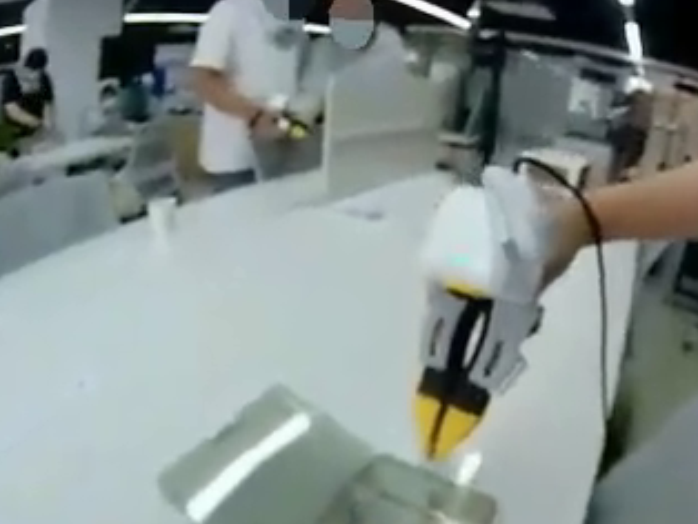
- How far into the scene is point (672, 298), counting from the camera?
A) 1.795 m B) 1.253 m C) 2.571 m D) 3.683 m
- C
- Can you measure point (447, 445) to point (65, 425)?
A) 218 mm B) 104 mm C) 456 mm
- C
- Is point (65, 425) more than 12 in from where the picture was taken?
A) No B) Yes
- B
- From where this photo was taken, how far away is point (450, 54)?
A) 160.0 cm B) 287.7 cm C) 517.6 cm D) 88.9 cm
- C
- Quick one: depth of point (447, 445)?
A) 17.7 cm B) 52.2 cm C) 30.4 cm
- C
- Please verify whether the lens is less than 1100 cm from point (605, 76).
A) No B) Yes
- B
